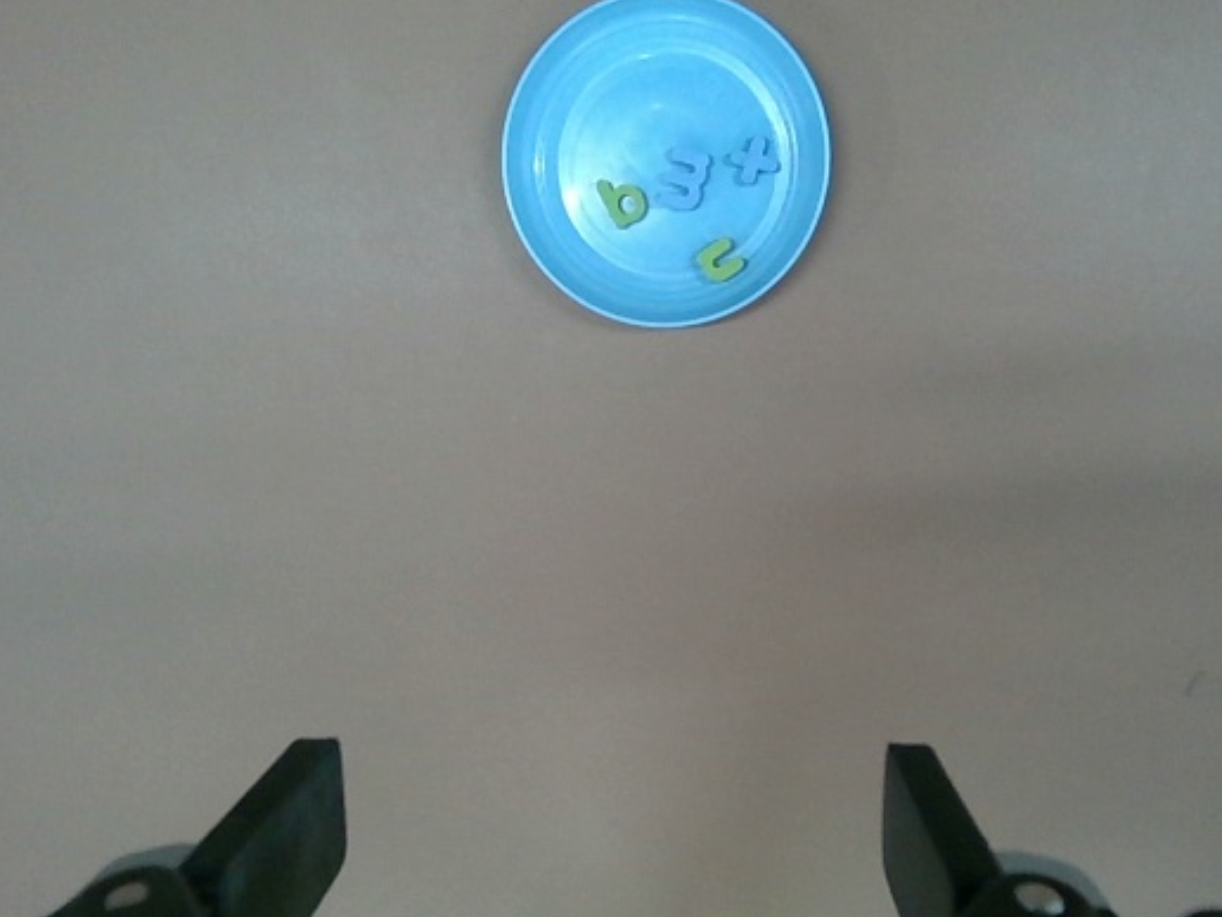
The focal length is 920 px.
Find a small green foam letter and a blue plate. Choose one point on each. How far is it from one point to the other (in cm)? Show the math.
Small green foam letter: at (624, 200), depth ≈ 57.7 cm
Blue plate: at (666, 152), depth ≈ 57.3 cm
Difference across the image ≈ 3.9 cm
Depth difference = 57.7 − 57.3 = 0.4 cm
Distance = √(difference across the image² + depth difference²) = √(3.9² + 0.4²) = 3.9 cm
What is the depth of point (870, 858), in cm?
66.2
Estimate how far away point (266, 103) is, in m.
0.583
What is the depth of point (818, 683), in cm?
63.9
